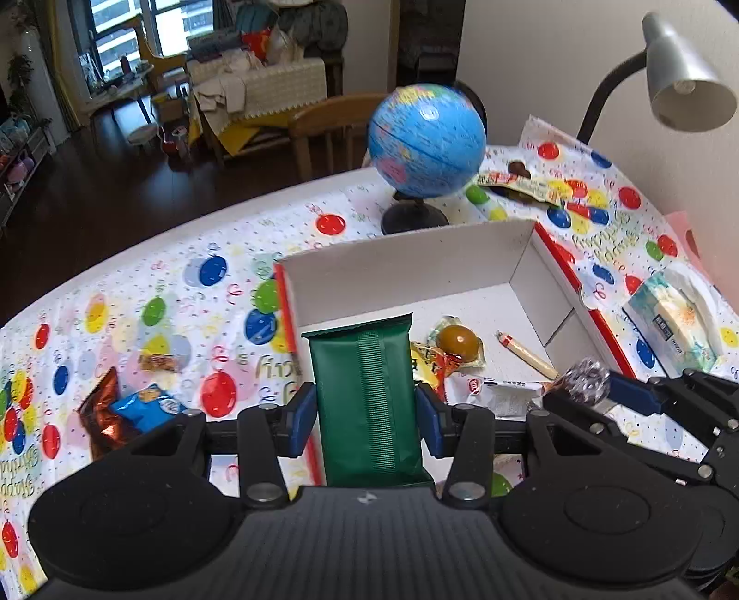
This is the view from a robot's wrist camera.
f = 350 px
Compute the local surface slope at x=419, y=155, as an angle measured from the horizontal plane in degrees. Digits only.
76

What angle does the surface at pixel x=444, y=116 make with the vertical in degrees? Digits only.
51

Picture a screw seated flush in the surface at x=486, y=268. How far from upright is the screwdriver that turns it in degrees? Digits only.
87

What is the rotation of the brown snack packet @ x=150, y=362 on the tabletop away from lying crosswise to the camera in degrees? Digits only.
5

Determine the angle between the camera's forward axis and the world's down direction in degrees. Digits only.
36

